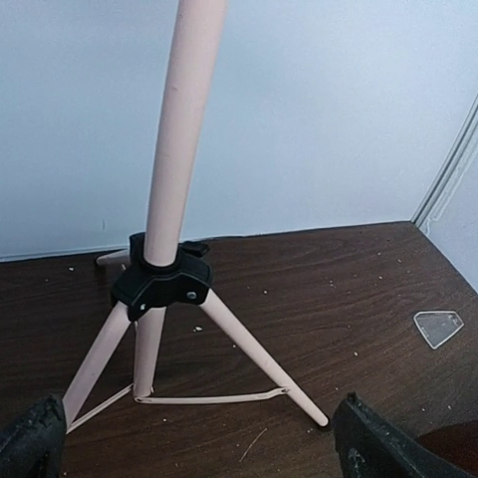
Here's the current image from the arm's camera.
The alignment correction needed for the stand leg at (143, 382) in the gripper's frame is 5 centimetres left and 15 centimetres down.
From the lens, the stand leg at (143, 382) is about 29 centimetres away.
